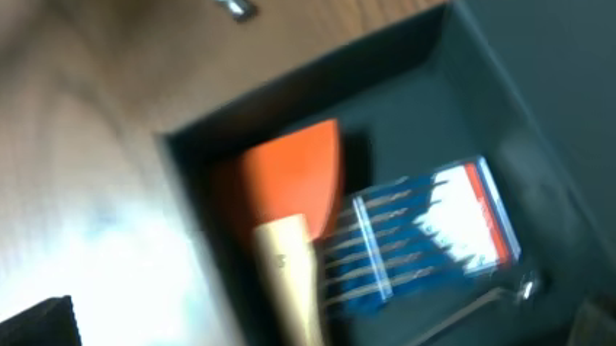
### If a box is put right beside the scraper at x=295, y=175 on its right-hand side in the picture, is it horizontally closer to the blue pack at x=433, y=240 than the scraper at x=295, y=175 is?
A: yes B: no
A

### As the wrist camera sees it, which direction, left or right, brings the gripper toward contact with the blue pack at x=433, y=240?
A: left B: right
B

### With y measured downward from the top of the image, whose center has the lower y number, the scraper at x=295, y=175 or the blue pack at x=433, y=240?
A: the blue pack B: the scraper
B

